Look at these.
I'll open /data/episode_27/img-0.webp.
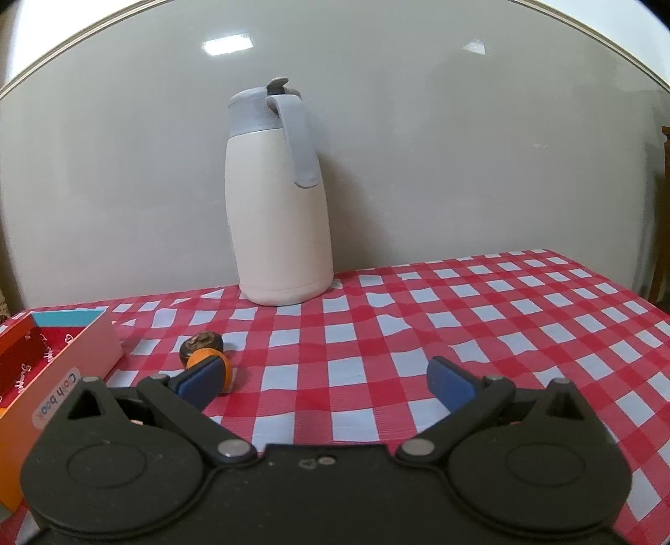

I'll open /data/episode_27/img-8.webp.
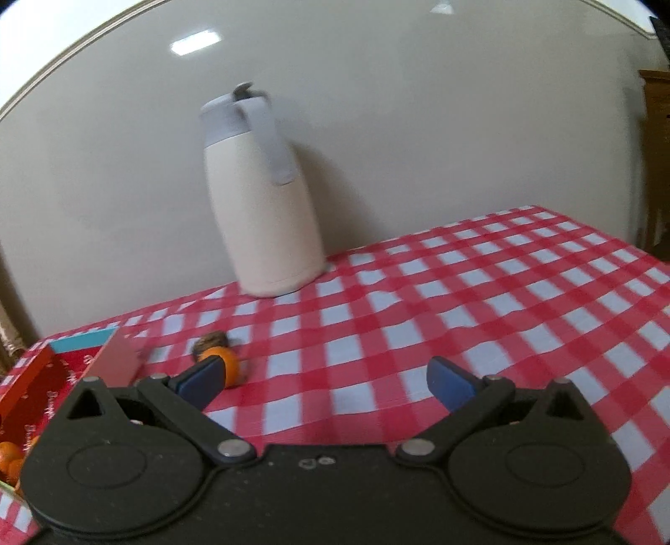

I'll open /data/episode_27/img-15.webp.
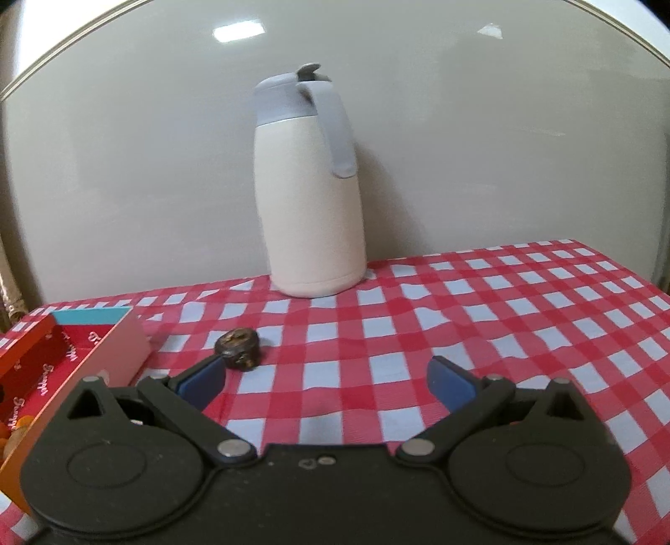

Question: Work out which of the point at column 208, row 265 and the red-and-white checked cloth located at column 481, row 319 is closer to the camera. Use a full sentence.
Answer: I'd say the red-and-white checked cloth located at column 481, row 319.

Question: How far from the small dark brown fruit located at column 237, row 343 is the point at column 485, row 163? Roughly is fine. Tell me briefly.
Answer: About 46 cm, straight-line.

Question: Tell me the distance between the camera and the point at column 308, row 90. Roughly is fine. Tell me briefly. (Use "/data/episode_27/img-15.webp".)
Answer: It's 27 cm away.

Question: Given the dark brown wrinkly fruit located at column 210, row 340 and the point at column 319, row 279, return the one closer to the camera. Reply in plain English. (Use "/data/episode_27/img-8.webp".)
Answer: Going with the dark brown wrinkly fruit located at column 210, row 340.

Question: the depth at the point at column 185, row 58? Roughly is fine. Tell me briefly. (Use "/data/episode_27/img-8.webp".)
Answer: Looks like 37 cm.

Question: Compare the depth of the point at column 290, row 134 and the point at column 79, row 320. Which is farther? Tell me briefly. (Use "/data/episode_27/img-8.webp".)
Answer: I think the point at column 79, row 320.

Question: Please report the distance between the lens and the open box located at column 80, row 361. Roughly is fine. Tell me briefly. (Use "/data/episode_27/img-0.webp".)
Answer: Roughly 22 cm from the viewpoint.

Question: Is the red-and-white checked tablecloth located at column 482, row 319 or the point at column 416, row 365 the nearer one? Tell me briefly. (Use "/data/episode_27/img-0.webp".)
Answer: The closer one is the point at column 416, row 365.

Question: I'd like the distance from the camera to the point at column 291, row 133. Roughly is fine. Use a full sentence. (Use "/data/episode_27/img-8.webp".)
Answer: The camera is 45 cm from the point at column 291, row 133.

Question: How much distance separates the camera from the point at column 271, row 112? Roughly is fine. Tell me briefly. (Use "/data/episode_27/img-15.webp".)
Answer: About 30 cm.

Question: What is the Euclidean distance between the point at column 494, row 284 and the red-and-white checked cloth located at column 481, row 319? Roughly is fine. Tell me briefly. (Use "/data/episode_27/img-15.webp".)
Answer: roughly 8 cm

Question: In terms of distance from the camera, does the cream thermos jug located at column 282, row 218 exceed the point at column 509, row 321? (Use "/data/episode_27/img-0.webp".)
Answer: Yes

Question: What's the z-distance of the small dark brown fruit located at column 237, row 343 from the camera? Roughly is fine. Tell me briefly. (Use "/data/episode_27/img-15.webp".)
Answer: 26 cm from the camera.

